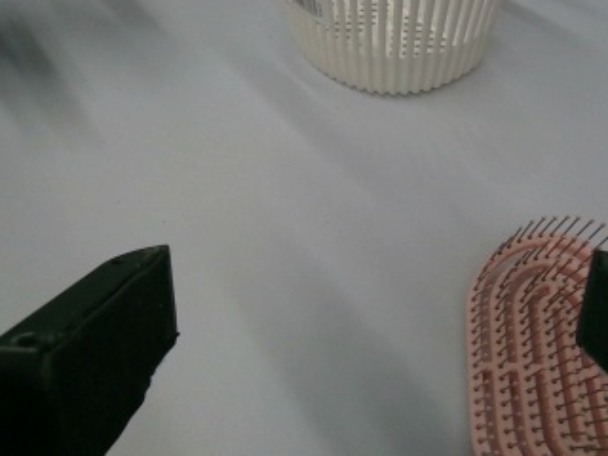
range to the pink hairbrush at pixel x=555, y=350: 160 mm
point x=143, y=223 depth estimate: 239 mm
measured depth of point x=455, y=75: 253 mm
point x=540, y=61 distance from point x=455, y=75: 64 mm
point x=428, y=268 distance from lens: 199 mm
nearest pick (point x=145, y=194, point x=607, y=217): point x=607, y=217
